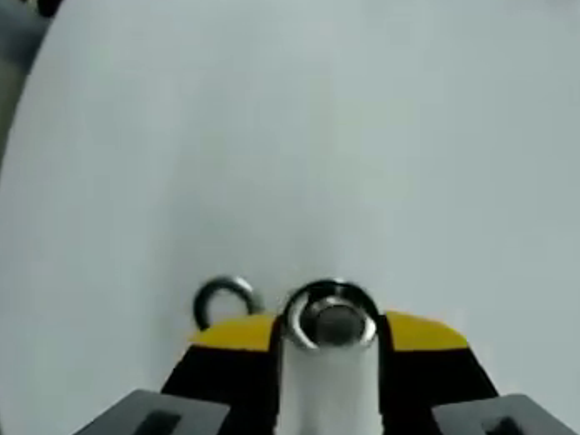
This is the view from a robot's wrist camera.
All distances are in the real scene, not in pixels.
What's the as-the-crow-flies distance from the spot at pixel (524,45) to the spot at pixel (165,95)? 269mm
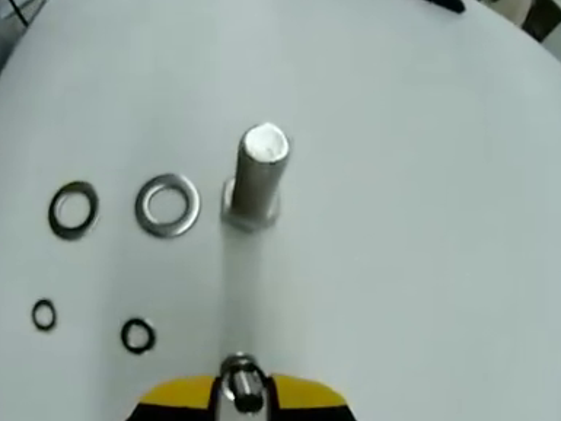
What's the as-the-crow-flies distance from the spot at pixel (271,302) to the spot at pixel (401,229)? 90mm
